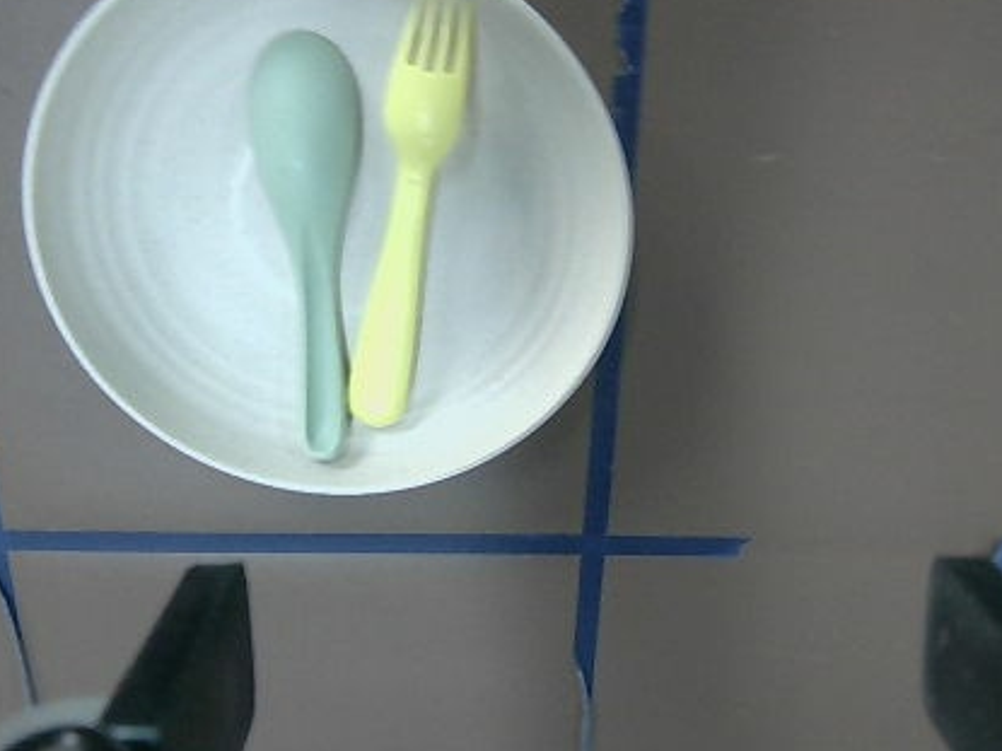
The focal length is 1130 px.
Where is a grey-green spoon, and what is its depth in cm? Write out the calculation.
Location: (305, 100)
Endpoints: (305, 32), (305, 443)
Size in the image = 443 - 32 = 411 px
Actual size: about 14.4 cm
Depth = focal length * actual size / size in the image = 1130 * 14.4 / 411 = 39.6 cm
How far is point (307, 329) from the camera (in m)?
0.398
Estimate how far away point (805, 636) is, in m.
0.481
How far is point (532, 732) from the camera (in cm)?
49.8
